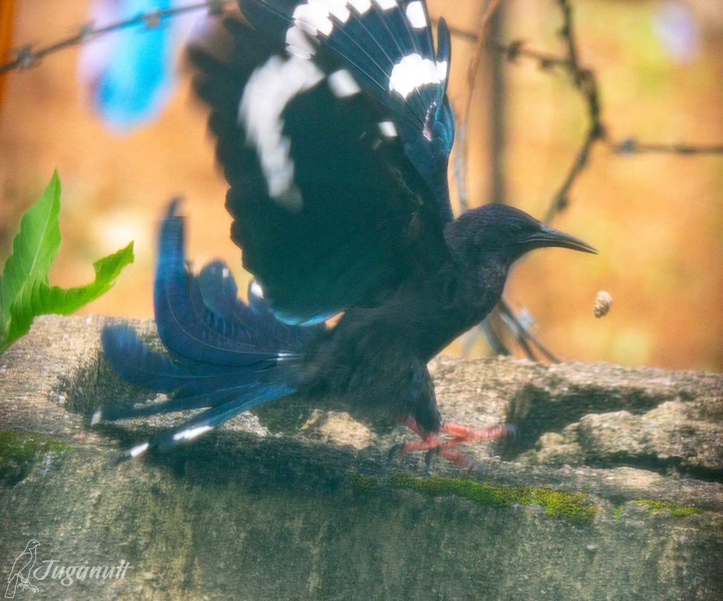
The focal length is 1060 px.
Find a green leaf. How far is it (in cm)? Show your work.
Position in the image: (87, 290)
Edge pixels: (37, 314), (132, 255)
Size in the image = √((132 - 37)² + (314 - 255)²) = 112 px
Physical size ≈ 5.8 cm
Depth = focal length · physical size / size in the image = 1060 · 5.8 / 112 = 54.9 cm
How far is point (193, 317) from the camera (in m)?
0.575
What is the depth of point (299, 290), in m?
0.553
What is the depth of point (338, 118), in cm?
50.8
